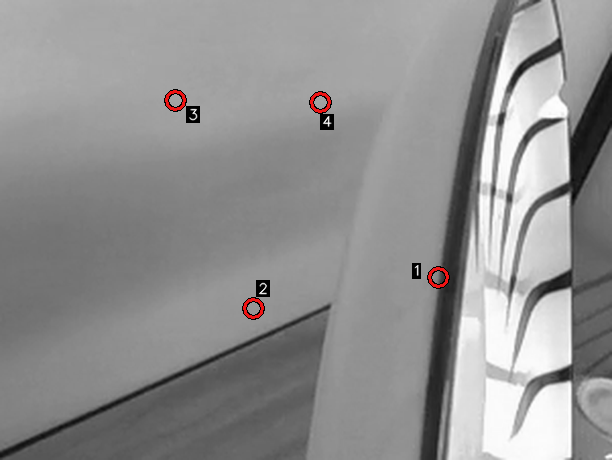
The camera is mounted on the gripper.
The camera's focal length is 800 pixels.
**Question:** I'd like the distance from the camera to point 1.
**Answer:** It's about 72 mm away.

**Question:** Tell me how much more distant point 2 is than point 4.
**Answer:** by 84 mm

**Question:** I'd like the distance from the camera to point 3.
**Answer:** That's 462 mm.

